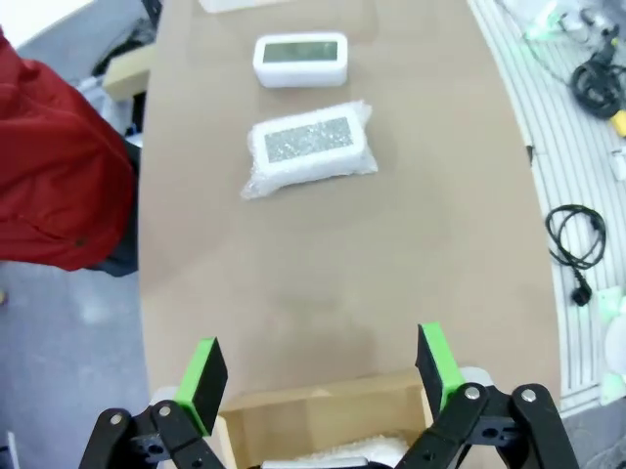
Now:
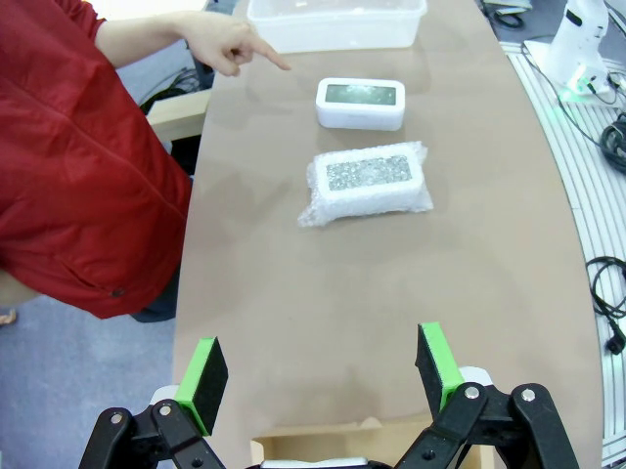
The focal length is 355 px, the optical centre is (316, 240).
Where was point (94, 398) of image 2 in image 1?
[89, 363]
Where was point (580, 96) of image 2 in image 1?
[550, 33]
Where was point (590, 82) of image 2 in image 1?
[560, 19]
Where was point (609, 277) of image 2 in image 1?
[576, 226]
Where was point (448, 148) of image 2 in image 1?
[397, 100]
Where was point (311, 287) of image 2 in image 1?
[260, 258]
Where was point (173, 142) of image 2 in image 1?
[135, 96]
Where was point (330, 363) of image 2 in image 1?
[284, 332]
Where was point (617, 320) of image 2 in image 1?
[583, 272]
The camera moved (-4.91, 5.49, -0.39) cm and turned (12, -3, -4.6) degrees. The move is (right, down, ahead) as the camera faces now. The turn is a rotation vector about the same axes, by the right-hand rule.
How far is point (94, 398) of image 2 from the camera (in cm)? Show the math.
Match in image 1: (89, 363)
Lens distortion: too large to triangulate
Estimated depth ~ 133.3 cm
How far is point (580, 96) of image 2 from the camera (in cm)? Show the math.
Match in image 1: (550, 33)
Lens distortion: too large to triangulate
Estimated depth ~ 68.6 cm
